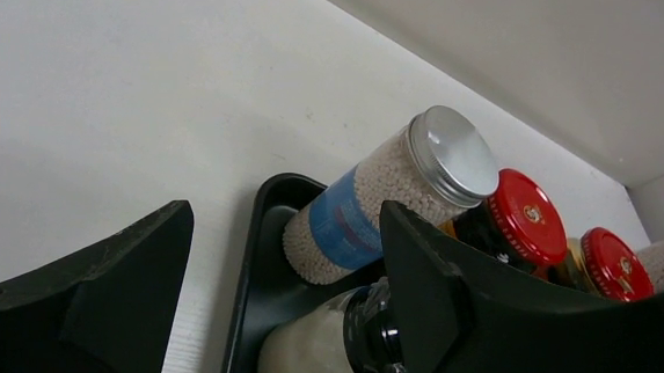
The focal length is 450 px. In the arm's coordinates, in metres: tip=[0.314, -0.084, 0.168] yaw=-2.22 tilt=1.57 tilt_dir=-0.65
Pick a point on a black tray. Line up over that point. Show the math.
Black tray: at (272, 298)
Where the gripper would land: (138, 339)
Error right in the image ≈ 0.083 m
Error up in the image ≈ 0.041 m
Image right, in the arm's axes = (cos(yaw), sin(yaw)) = (cos(-2.22), sin(-2.22)) = (-0.605, -0.797)
Image up, in the arm's axes = (-sin(yaw), cos(yaw)) = (0.797, -0.605)
Move = error right × image right + error up × image up = 0.083 × (-0.605, -0.797) + 0.041 × (0.797, -0.605) = (-0.018, -0.091) m
Goal = tip + move = (0.314, -0.084) + (-0.018, -0.091) = (0.296, -0.175) m
Length of the move = √((-0.018)² + (-0.091)²) = 0.093 m
Lined up before moving (within 0.02 m)? 0.093 ≥ 0.02, so no
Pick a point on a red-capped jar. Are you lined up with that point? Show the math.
Red-capped jar: at (517, 226)
Where the gripper would land: (138, 339)
Error right in the image ≈ 0.170 m
Error up in the image ≈ 0.056 m
Image right, in the arm's axes = (cos(yaw), sin(yaw)) = (cos(-2.22), sin(-2.22)) = (-0.605, -0.797)
Image up, in the arm's axes = (-sin(yaw), cos(yaw)) = (0.797, -0.605)
Move = error right × image right + error up × image up = 0.170 × (-0.605, -0.797) + 0.056 × (0.797, -0.605) = (-0.058, -0.169) m
Goal = tip + move = (0.314, -0.084) + (-0.058, -0.169) = (0.256, -0.253) m
Length of the move = √((-0.058)² + (-0.169)²) = 0.179 m
Lined up (within 0.02 m)? 0.179 ≥ 0.02, so no
